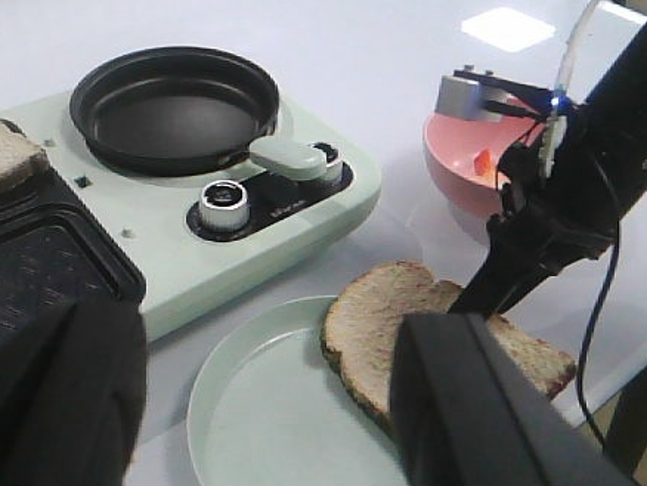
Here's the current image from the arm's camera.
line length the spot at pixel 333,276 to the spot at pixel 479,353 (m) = 0.446
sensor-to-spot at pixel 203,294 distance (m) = 0.463
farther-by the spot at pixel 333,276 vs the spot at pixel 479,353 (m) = 0.445
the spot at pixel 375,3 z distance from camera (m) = 0.899
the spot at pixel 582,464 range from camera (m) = 0.082
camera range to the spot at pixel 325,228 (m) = 0.512
